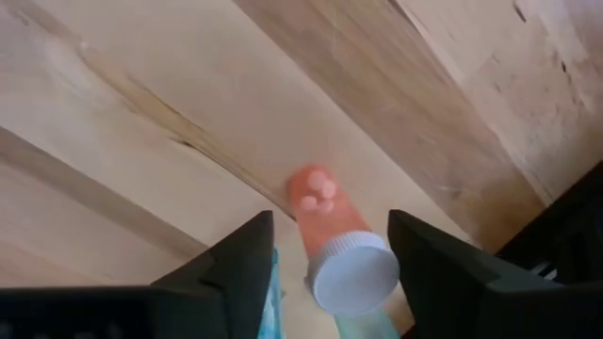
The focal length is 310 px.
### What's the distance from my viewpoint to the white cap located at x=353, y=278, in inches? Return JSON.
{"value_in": 3.2}

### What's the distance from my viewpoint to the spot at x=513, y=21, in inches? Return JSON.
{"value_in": 5.1}

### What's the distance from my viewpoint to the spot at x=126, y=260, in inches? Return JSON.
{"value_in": 5.4}

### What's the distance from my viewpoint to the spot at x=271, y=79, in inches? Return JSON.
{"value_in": 4.7}

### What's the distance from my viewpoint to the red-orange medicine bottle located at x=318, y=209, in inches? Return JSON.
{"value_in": 4.5}

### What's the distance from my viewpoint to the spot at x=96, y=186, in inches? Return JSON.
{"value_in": 4.8}

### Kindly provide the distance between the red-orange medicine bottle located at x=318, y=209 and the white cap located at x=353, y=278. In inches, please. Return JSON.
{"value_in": 1.5}

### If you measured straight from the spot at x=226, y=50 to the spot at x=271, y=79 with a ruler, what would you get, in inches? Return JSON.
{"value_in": 0.8}

